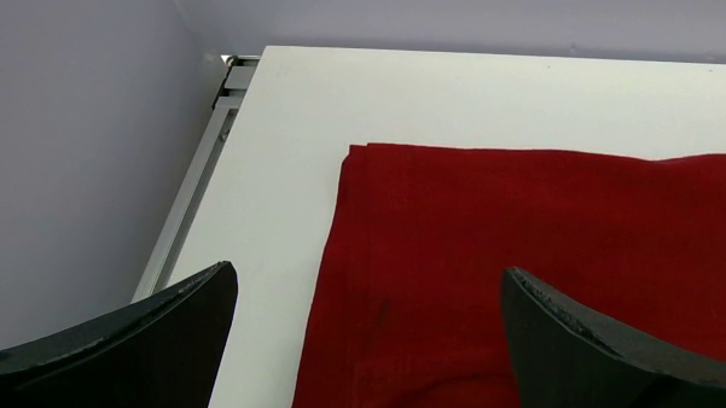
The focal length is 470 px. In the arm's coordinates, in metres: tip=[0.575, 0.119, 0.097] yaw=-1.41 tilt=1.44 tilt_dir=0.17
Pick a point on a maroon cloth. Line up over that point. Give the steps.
Maroon cloth: at (661, 245)
Where the gripper would land: (390, 344)
Offset right in the image ≈ 0.128 m
Offset up in the image ≈ 0.044 m
Image right, in the arm's axes = (cos(yaw), sin(yaw)) = (cos(-1.41), sin(-1.41)) = (0.160, -0.987)
Image up, in the arm's axes = (-sin(yaw), cos(yaw)) = (0.987, 0.160)
Move = offset right · image right + offset up · image up = 0.128 · (0.160, -0.987) + 0.044 · (0.987, 0.160) = (0.064, -0.119) m
Target = tip + move = (0.575, 0.119) + (0.064, -0.119) = (0.639, 0.000) m
Length of the move = √(0.064² + (-0.119)²) = 0.135 m
Lined up already (within 0.02 m)? 0.135 ≥ 0.02, so no
